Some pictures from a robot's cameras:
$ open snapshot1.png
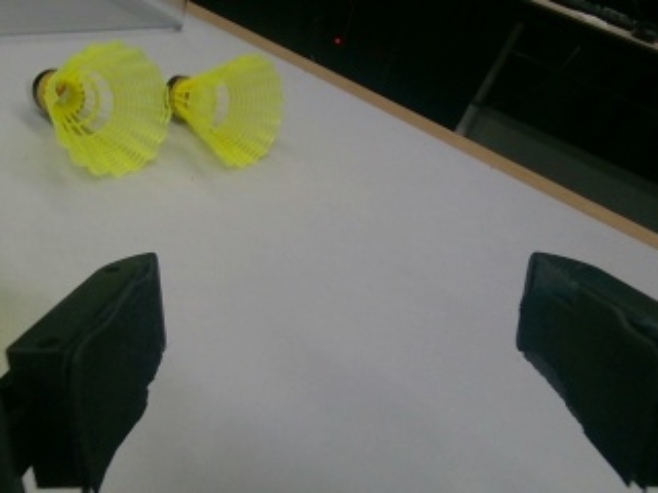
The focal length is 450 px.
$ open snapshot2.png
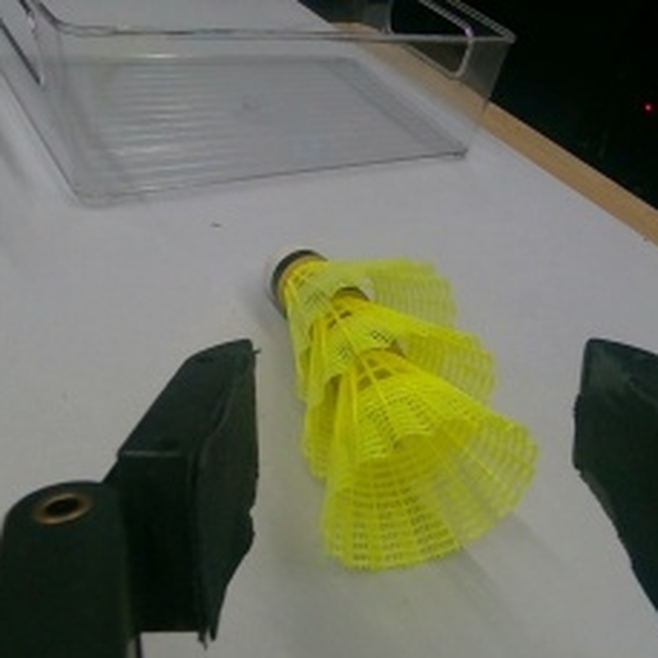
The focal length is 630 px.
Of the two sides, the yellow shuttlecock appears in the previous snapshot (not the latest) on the left.
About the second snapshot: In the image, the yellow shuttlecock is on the right.
